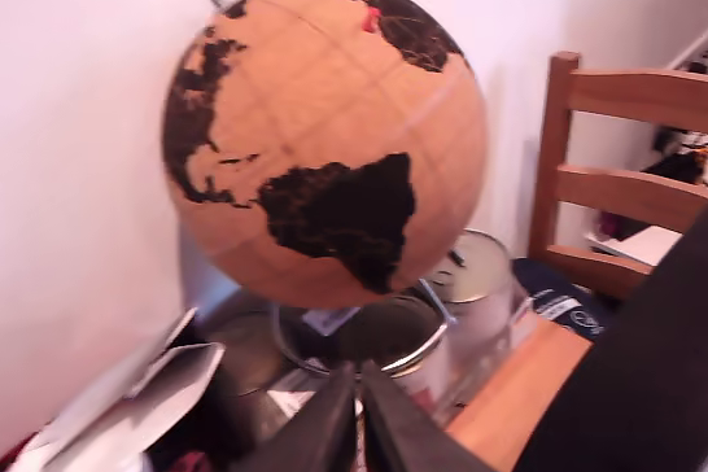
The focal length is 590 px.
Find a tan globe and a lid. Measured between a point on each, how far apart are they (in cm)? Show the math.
Tan globe: pixel (324, 138), depth ~ 33.6 cm
Lid: pixel (472, 274), depth ~ 54.9 cm
Gap across the image ~ 16.2 cm
Depth gap = 54.9 - 33.6 = 21.3 cm
Total distance = sqrt(gap across the image**2 + depth gap**2) = sqrt(16.2**2 + 21.3**2) = 26.8 cm
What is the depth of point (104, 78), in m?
0.445
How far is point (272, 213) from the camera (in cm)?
35.2
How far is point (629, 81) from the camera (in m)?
0.674
